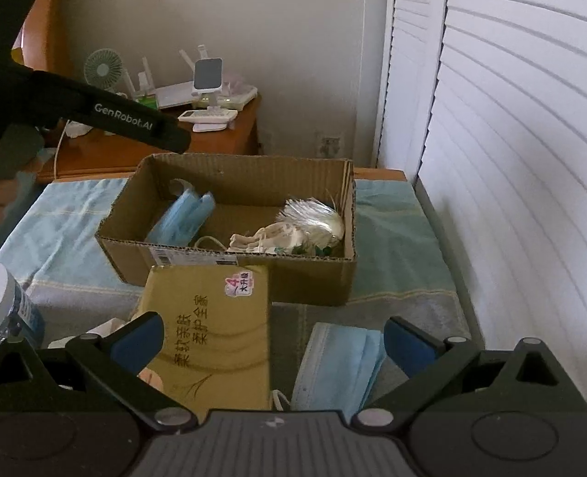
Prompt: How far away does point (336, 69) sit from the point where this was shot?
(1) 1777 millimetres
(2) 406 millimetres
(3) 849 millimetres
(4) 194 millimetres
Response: 3

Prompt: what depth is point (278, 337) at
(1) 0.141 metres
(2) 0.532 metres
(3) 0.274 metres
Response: 3

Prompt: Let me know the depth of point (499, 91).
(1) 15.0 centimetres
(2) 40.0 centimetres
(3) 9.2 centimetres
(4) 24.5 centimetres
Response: 4

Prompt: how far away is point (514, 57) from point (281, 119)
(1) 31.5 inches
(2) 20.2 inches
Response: 1

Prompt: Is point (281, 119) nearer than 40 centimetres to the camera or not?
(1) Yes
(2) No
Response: 2

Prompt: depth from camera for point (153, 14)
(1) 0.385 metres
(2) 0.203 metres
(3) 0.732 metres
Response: 3

